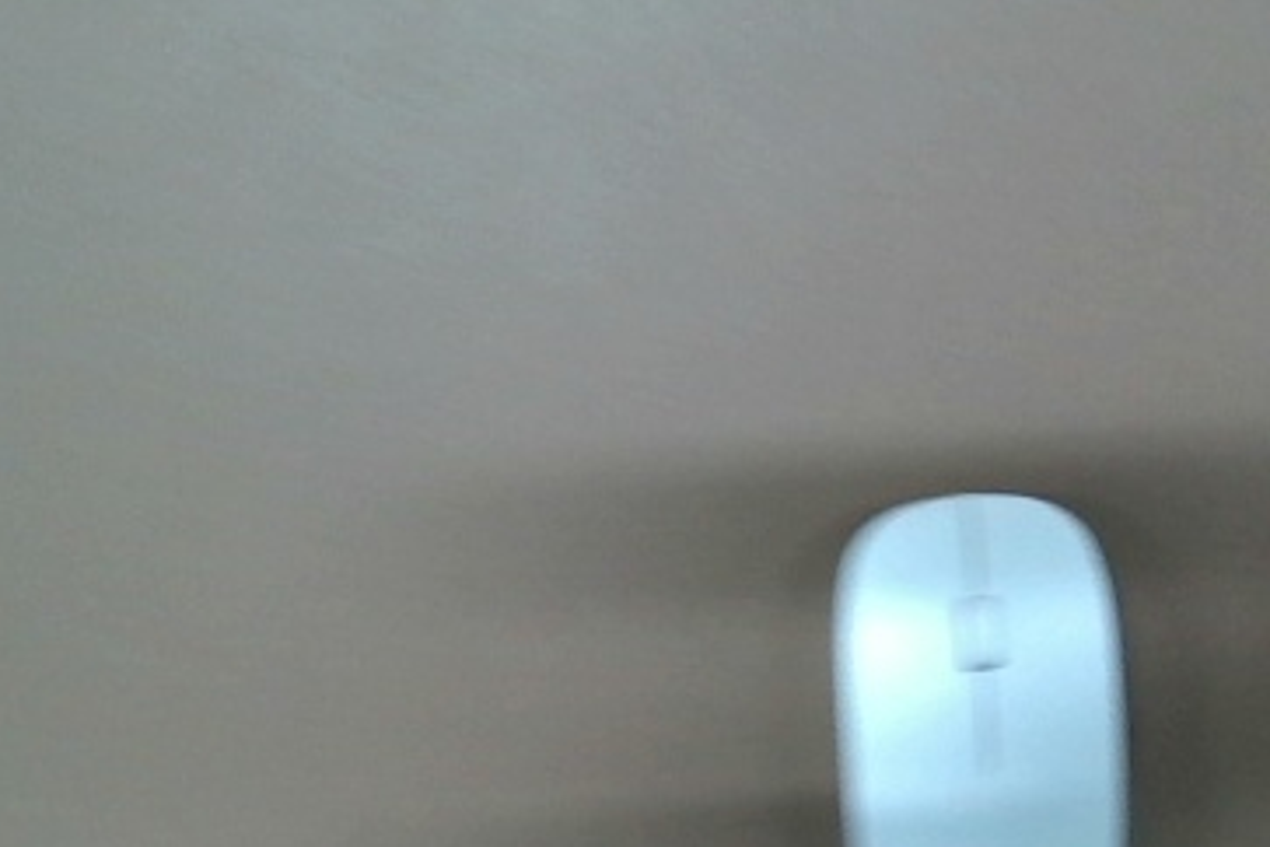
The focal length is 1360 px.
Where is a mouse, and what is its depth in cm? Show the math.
Location: (977, 621)
Endpoints: (837, 743), (1123, 727)
Apparent size = √((1123 - 837)² + (743 - 727)²) = 286 px
Physical size ≈ 6.3 cm
Distance from the camera = focal length × physical size / apparent size = 1360 × 6.3 / 286 = 30.0 cm
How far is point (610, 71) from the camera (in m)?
0.273
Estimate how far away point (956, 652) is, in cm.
29.3
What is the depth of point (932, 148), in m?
0.280
